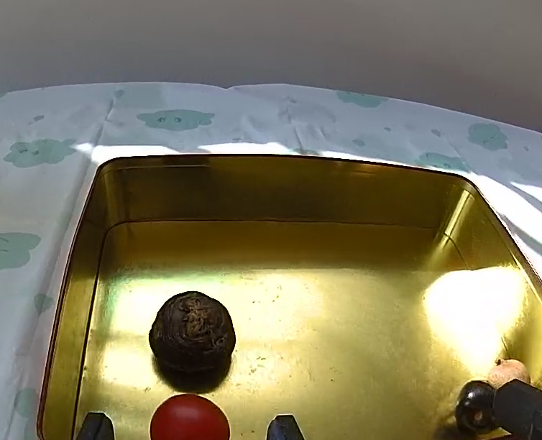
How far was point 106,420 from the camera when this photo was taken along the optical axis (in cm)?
9.8

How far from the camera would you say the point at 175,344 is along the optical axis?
0.181 m

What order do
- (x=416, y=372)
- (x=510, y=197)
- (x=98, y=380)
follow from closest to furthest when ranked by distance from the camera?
(x=98, y=380), (x=416, y=372), (x=510, y=197)

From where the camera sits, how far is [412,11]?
54.1cm

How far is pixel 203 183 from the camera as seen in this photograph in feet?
0.852

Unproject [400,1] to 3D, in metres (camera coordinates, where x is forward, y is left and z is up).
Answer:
(0.533, -0.185, 0.301)

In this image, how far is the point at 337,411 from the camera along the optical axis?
0.616 feet

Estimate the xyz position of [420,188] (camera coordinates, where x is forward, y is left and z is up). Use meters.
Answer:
(0.282, -0.099, 0.024)

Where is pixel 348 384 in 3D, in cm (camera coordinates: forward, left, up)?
(20.0, -3.9, -7.7)

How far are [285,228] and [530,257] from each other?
20.2cm

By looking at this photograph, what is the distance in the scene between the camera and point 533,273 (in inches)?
8.40

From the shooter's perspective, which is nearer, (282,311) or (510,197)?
(282,311)

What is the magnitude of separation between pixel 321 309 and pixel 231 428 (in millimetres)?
85

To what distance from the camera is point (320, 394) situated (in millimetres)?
194

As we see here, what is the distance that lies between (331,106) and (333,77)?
17.3 cm

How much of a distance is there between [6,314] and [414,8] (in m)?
0.591

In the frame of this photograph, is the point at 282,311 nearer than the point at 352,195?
Yes

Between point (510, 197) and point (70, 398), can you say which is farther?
point (510, 197)

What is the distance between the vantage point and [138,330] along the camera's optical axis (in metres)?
0.206

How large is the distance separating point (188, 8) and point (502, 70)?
1.515 ft

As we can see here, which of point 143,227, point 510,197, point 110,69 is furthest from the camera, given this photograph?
point 110,69

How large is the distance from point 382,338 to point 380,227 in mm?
93

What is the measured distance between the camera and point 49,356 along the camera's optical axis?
135 mm
